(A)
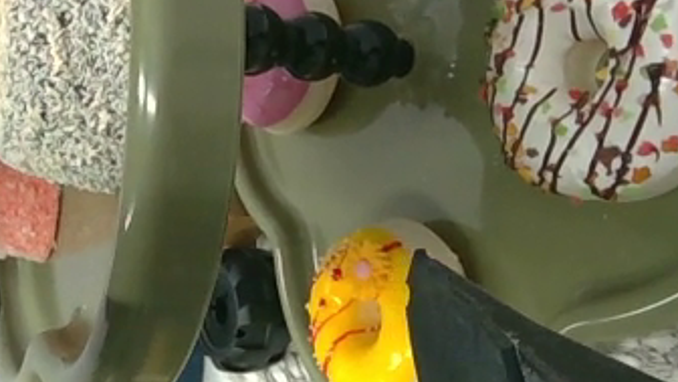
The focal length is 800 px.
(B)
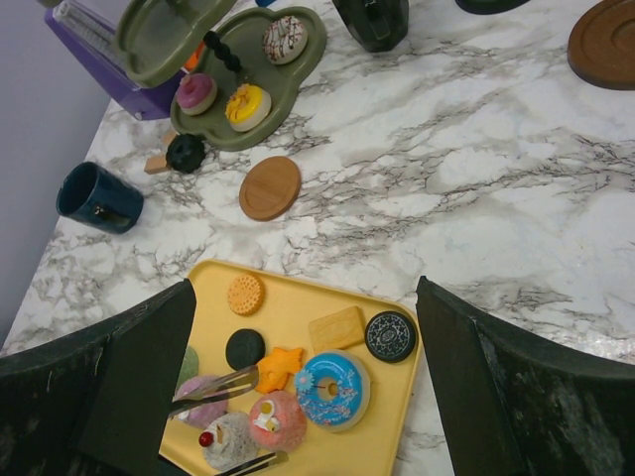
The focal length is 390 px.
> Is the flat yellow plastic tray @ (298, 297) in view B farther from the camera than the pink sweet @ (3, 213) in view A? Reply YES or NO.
YES.
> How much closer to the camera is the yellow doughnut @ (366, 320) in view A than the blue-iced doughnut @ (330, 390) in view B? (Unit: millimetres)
77mm.
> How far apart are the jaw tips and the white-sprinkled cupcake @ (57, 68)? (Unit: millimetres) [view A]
~48mm.
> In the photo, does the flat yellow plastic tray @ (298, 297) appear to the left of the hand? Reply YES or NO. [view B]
YES.
